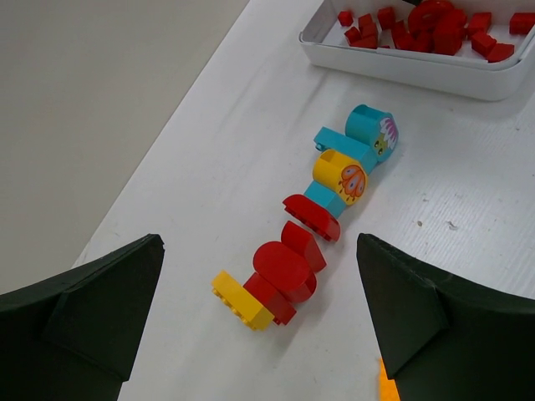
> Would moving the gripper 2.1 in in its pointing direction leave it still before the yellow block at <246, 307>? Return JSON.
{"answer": false}
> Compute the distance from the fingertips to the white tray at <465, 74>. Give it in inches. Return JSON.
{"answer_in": 11.4}
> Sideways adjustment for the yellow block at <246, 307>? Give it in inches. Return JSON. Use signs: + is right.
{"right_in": -0.6}
